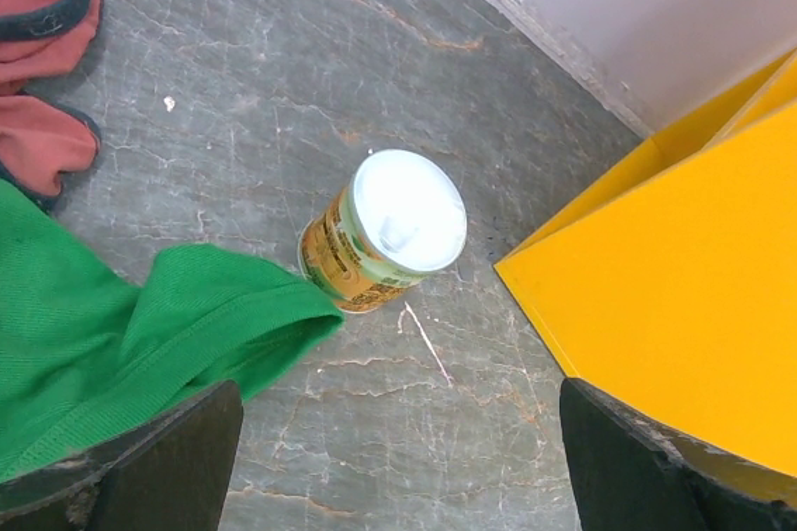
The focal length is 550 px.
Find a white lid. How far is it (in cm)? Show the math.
Pixel: (408, 205)
Endpoints: (386, 150), (435, 270)
Apparent size = √((435 - 386)² + (270 - 150)²) = 130 px
Real size ≈ 7.3 cm
Depth = focal length × real size / apparent size = 550 × 7.3 / 130 = 30.9 cm
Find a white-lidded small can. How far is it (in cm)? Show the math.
Pixel: (392, 229)
Endpoints: (340, 192), (429, 274)
Apparent size = √((429 - 340)² + (274 - 192)²) = 121 px
Real size ≈ 6.7 cm
Depth = focal length × real size / apparent size = 550 × 6.7 / 121 = 30.5 cm
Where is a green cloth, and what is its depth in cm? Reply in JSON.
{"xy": [68, 356], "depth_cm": 24.7}
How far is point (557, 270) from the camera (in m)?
0.41
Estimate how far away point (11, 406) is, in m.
0.23
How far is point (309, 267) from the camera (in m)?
0.35
